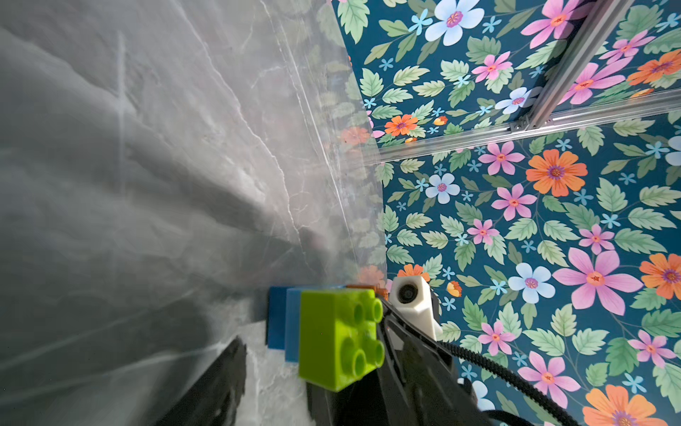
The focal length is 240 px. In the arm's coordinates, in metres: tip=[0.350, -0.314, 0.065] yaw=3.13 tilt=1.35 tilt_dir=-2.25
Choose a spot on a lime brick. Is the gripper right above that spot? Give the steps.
Lime brick: at (341, 349)
Going straight down, the gripper lands at: (329, 349)
Offset right in the image ≈ -0.010 m (as if seen from straight overhead; perspective puts the point's pixel right of the landing spot)
Offset up in the image ≈ 0.001 m
Image right, in the arm's axes = (cos(yaw), sin(yaw)) = (cos(3.13), sin(3.13)) = (-1.000, 0.012)
Image up, in the arm's axes = (-sin(yaw), cos(yaw)) = (-0.012, -1.000)
Move = offset right · image right + offset up · image up = -0.010 · (-1.000, 0.012) + 0.001 · (-0.012, -1.000) = (0.010, -0.001) m
New position = tip + move = (0.350, -0.314) + (0.010, -0.001) = (0.360, -0.315) m
Length of the move = √(0.010² + (-0.001)²) = 0.010 m
Lined up (within 0.02 m)? 0.010 < 0.02, so yes
